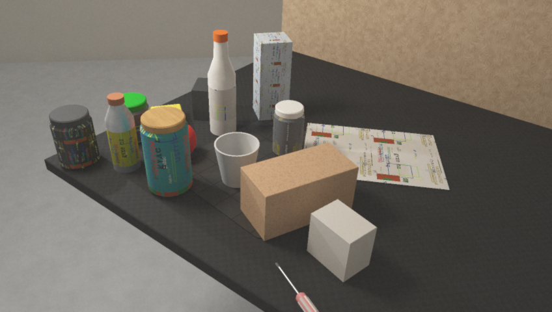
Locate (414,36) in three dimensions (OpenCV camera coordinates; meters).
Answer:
(0.375, -0.324, 1.229)

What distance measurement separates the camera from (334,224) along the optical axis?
686mm

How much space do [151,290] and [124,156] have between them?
989 millimetres

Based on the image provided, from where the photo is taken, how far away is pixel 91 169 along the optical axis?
0.91 meters

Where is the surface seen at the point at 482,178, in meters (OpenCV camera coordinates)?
(0.427, 0.046, 0.941)

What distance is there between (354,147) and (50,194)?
5.590 ft

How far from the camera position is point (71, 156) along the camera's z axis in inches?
34.83

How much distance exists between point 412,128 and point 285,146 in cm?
34.9

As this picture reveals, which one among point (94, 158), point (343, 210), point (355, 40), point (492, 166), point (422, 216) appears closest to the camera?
point (343, 210)

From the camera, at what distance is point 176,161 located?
806mm

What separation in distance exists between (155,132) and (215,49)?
0.858 feet

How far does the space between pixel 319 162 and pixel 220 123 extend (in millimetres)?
310

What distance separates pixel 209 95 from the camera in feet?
3.25

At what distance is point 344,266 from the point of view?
2.236 ft

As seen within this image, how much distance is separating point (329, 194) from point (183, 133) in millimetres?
274

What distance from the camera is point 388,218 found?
32.56 inches

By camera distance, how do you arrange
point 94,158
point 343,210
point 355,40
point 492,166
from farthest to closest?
point 355,40 → point 492,166 → point 94,158 → point 343,210

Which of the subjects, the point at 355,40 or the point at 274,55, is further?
the point at 355,40

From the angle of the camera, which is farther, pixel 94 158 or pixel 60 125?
pixel 94 158

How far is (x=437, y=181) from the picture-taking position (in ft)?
3.02

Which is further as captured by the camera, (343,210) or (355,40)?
(355,40)

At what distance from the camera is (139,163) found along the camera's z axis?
92.4cm

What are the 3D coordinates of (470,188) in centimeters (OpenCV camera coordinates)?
(38.9, 6.4, 91.2)
